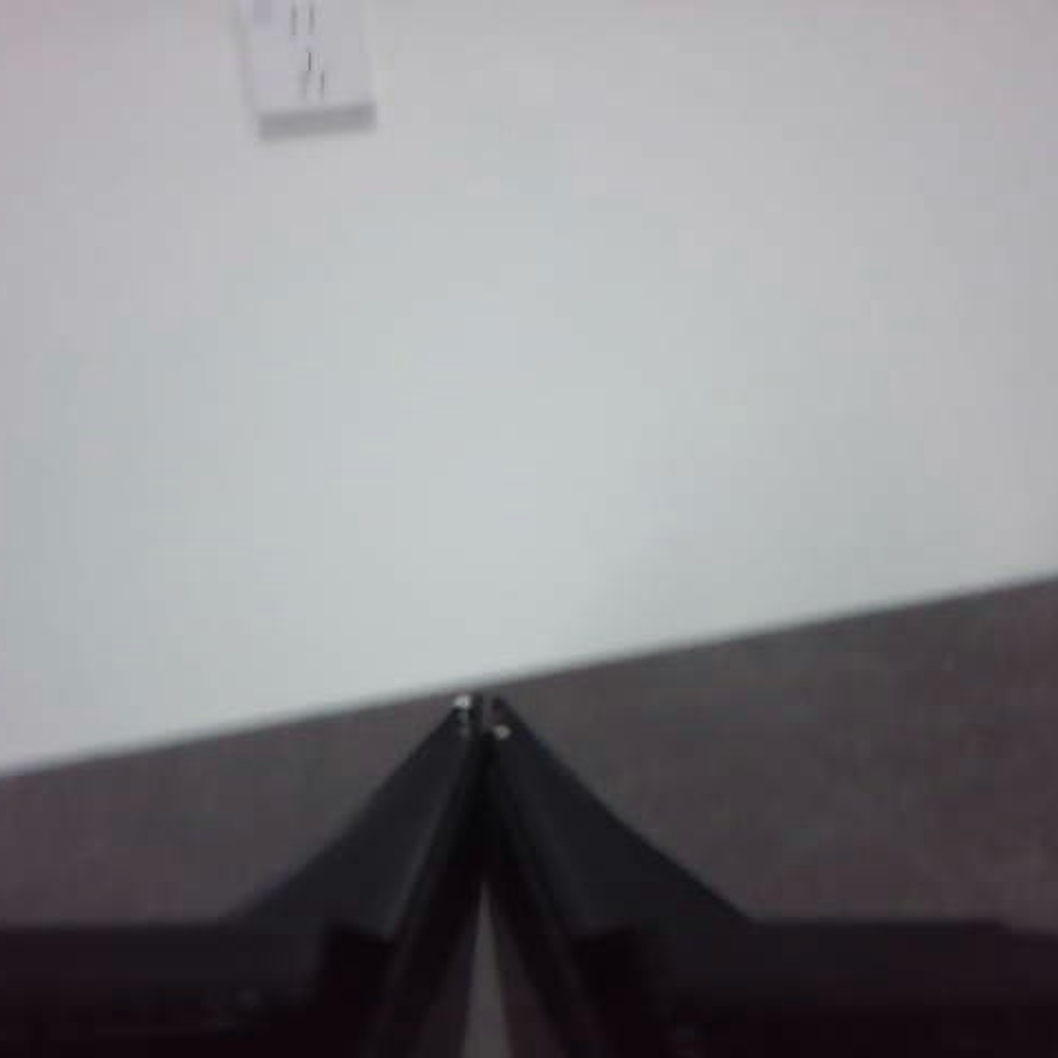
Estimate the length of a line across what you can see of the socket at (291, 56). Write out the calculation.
Real span ≈ 8.6 cm
Endpoints: (248, 61), (366, 50)
Span in the image = √((366 - 248)² + (61 - 50)²) = 119 px
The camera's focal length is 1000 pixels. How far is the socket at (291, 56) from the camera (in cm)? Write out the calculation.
Depth = focal length × real span / span in the image = 1000 × 8.6 / 119 = 72.3 cm
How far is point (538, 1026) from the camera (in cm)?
9.0
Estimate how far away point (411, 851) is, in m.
0.090
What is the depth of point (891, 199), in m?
0.840
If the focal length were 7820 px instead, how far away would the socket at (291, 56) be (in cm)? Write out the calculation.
Depth = focal length × real span / span in the image = 7820 × 8.6 / 119 = 565.1 cm
